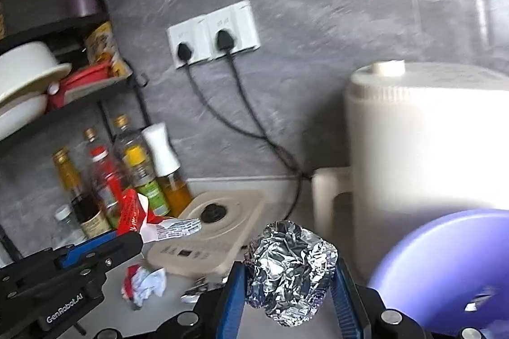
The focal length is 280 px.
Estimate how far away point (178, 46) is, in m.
0.432
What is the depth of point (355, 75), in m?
0.270
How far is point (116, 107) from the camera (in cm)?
55.7
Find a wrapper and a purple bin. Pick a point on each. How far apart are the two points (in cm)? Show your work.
Wrapper: pixel (290, 263), depth ~ 12.1 cm
Purple bin: pixel (490, 251), depth ~ 18.7 cm
Difference across the image ~ 17.4 cm
Depth difference = 18.7 - 12.1 = 6.6 cm
Straight-line distance = sqrt(difference across the image**2 + depth difference**2) = sqrt(17.4**2 + 6.6**2) = 18.6 cm
